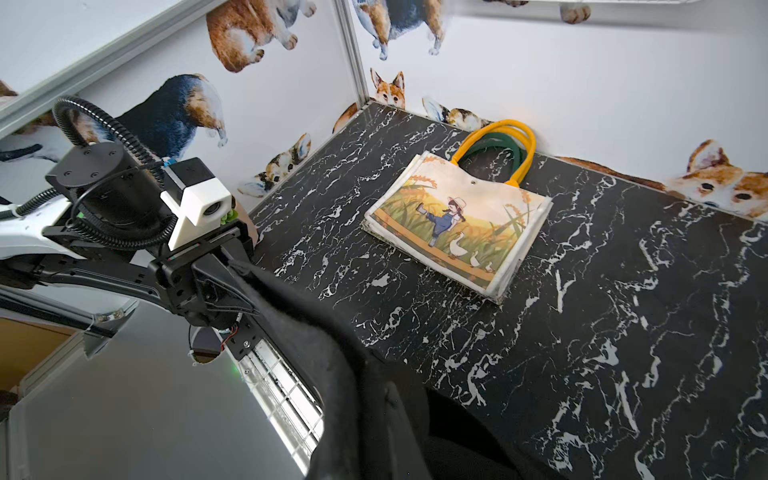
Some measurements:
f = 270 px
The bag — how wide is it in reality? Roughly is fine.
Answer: Roughly 339 mm
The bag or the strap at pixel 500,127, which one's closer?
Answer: The bag
